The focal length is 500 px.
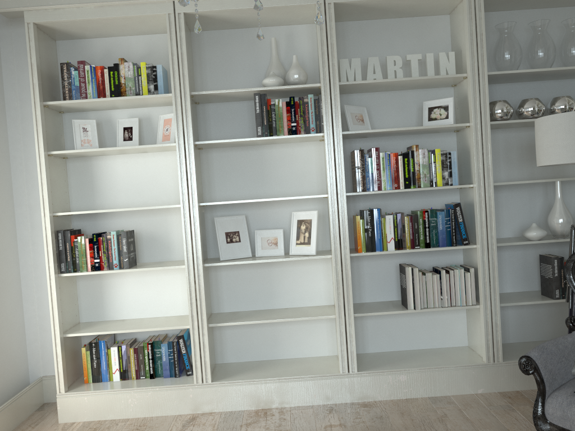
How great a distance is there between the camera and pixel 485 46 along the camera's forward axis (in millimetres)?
3239

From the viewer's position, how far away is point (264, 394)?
10.8 feet

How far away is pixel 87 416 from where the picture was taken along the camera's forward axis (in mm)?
3297

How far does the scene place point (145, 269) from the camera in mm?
3323

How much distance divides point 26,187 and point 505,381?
361 cm

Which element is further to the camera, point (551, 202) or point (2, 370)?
point (551, 202)

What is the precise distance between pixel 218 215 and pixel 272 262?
0.53 metres

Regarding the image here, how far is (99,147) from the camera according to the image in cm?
362

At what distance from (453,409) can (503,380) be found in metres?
0.46

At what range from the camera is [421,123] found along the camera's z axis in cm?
363

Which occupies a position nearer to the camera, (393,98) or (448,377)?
(448,377)

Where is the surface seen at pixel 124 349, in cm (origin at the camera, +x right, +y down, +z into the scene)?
(-113, 93, 345)

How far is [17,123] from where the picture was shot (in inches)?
142

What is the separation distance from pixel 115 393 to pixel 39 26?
2.48 meters

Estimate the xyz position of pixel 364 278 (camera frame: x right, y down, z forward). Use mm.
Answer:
(565, 466, 3670)

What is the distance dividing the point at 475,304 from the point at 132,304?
2.43 metres

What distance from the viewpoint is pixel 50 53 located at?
3481 mm

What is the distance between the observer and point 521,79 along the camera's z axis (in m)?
3.55

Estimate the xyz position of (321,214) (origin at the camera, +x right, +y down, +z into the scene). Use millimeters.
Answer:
(249, -10, 3651)

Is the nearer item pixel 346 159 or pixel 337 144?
pixel 337 144

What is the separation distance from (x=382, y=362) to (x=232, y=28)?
2598 millimetres
